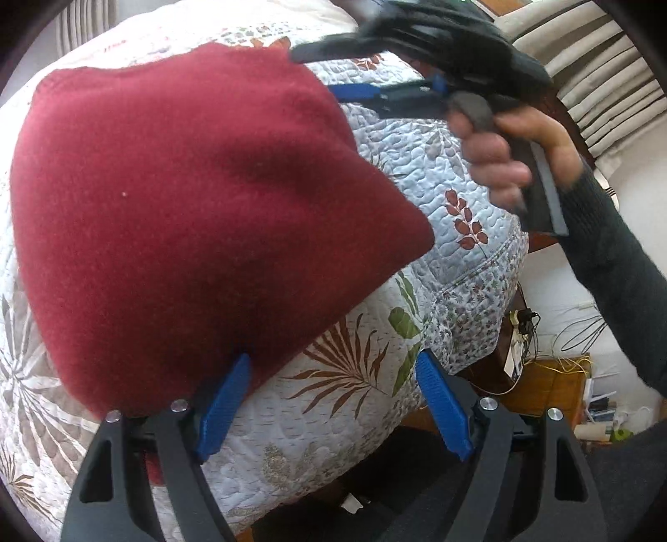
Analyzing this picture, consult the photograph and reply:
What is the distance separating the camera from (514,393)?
3.268 feet

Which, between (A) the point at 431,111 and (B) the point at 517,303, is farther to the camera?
(B) the point at 517,303

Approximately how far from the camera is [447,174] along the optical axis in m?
0.361

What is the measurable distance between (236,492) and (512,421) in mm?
163

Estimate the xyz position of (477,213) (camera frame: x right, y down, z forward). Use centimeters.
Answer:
(24.2, -11.8, 36.8)

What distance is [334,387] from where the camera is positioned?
0.584 feet

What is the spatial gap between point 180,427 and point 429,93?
0.803 ft

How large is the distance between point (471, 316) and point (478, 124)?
321mm

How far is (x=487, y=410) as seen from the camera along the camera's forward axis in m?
0.072

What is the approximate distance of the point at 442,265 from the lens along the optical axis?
0.373 m

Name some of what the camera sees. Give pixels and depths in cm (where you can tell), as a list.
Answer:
- dark sleeve (617, 259)
- quilt (467, 196): 36.6 cm
- dark red knit (188, 217)

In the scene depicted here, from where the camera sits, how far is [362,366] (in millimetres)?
197

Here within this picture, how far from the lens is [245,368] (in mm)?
115

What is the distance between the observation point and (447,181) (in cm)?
36.1

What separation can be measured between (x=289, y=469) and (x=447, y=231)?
37.6 centimetres

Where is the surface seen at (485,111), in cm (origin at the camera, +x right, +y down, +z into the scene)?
(9.8, -11.2, 11.6)

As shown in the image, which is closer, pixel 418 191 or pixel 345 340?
pixel 345 340

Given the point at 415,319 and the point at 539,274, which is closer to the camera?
the point at 415,319
